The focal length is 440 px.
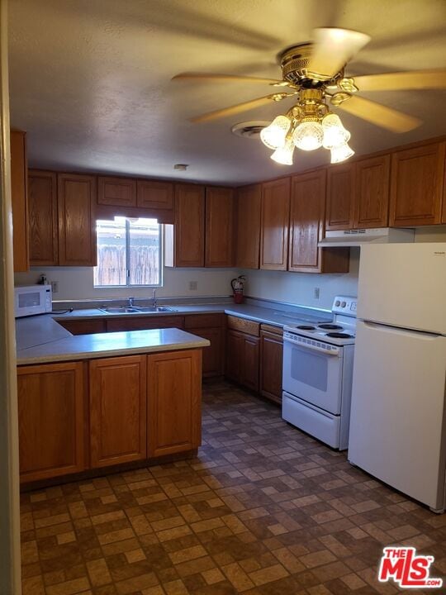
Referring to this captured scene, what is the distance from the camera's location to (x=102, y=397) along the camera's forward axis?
292 cm

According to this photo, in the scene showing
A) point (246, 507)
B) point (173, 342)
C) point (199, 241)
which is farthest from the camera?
point (199, 241)

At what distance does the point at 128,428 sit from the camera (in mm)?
3018

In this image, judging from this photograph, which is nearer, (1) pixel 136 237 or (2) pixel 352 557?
(2) pixel 352 557

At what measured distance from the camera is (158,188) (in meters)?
4.81

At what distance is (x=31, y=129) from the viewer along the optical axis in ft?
9.45

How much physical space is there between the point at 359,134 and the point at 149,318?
2.78m

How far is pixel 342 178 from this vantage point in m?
3.68

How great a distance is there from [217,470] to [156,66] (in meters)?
2.51

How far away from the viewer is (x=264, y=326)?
14.5 ft

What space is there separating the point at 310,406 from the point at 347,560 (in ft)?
5.03

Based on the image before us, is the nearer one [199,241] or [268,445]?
[268,445]

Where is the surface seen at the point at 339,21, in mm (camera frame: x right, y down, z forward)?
(393, -934, 1498)

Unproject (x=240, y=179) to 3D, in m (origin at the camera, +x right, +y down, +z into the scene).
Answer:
(0.19, -1.25, 4.70)

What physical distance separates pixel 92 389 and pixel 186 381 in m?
0.66

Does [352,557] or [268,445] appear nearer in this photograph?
[352,557]

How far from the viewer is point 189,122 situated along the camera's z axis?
8.68 ft

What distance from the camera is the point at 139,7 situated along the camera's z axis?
56.4 inches

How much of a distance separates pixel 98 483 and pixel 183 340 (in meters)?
1.10

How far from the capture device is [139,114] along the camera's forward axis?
2514 mm

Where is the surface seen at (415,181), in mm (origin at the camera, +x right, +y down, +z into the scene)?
(1328, -799, 3043)

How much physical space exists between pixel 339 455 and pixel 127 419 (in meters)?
1.62

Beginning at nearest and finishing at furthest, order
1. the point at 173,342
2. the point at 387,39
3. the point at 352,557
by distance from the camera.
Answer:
the point at 387,39 → the point at 352,557 → the point at 173,342
